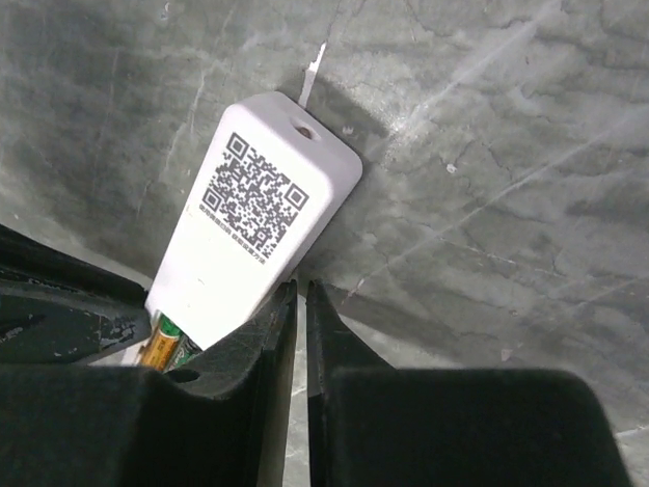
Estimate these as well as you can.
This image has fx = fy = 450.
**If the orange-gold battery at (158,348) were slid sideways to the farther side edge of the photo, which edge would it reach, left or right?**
Right

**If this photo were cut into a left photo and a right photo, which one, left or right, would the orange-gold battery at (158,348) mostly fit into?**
Left

